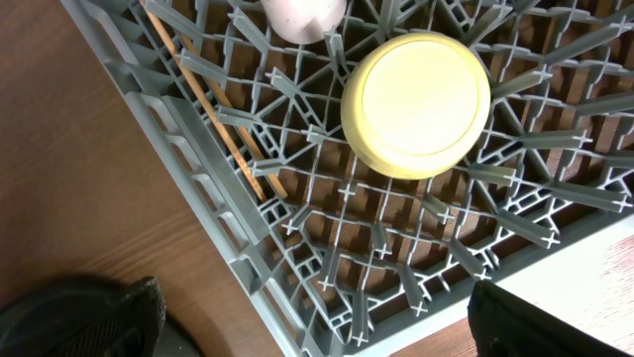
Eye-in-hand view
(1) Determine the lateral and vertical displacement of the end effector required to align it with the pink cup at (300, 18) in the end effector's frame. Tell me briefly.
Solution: You'd move 0.5 inches to the left and 3.2 inches up.
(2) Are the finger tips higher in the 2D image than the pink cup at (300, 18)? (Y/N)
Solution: N.
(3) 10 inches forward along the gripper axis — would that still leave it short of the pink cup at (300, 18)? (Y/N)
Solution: N
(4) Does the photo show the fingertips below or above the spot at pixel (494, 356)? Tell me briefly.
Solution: In the photo, the fingertips are above the spot at pixel (494, 356).
